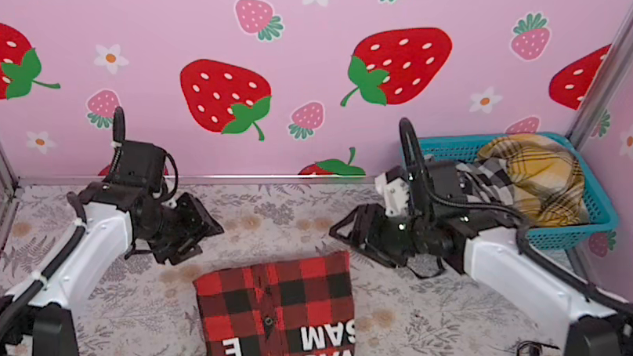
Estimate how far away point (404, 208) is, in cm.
85.6
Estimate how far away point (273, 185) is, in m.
1.24
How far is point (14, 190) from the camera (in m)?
1.25
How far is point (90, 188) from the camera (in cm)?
70.4
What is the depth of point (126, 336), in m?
1.00
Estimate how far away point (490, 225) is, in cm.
67.6
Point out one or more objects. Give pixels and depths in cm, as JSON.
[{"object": "yellow plaid shirt", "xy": [544, 176], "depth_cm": 109.6}]
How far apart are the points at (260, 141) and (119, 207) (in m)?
0.58
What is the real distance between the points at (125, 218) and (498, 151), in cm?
82.4
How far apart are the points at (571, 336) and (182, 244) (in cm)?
51.8
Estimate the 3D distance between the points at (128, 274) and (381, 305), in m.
0.47
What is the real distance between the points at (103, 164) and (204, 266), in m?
0.34
